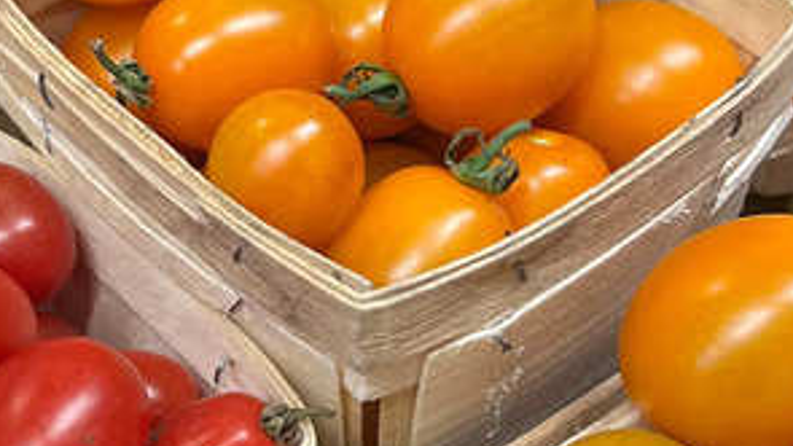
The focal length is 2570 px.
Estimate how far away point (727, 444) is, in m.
0.388
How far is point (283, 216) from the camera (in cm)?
41.1
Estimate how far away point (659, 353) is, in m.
0.388
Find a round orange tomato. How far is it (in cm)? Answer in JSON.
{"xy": [754, 334], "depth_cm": 37.9}
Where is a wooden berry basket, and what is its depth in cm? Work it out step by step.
Pixel: (477, 304)
Endpoints: (146, 240), (759, 159)
Size in the image = √((759 − 146)² + (240 − 159)²) = 618 px
Physical size ≈ 10.2 cm
Distance = focal length × physical size / size in the image = 2570 × 10.2 / 618 = 42.4 cm
